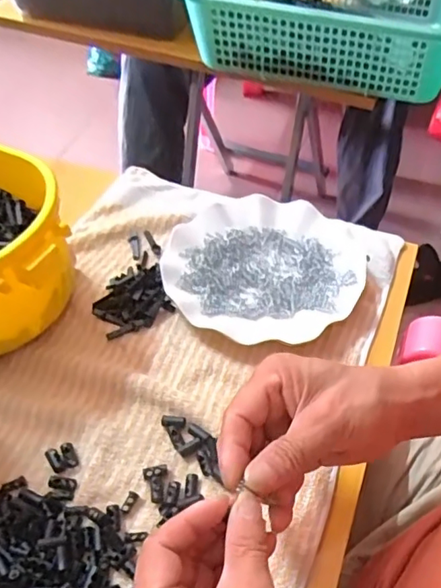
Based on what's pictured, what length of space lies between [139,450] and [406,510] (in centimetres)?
22.4

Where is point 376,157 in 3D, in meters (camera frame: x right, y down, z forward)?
(0.312, -0.245, 1.070)

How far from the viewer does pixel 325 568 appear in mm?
343

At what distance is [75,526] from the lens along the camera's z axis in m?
0.356

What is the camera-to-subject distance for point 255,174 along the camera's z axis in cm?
156.1

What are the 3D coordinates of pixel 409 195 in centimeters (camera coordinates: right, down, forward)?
(51.9, -24.2, 144.5)

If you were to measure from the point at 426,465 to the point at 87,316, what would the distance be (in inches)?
12.98

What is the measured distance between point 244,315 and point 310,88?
43.6 cm

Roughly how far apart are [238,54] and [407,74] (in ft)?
0.726

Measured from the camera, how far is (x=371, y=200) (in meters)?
1.095

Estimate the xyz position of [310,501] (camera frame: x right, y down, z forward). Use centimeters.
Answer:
(6.7, 15.4, 35.7)

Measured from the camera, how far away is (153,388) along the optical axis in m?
0.433

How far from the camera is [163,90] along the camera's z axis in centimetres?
120.8

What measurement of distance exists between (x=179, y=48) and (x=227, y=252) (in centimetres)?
45.5

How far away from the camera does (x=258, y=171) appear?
1553mm

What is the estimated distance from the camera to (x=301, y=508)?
354mm

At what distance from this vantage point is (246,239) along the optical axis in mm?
552
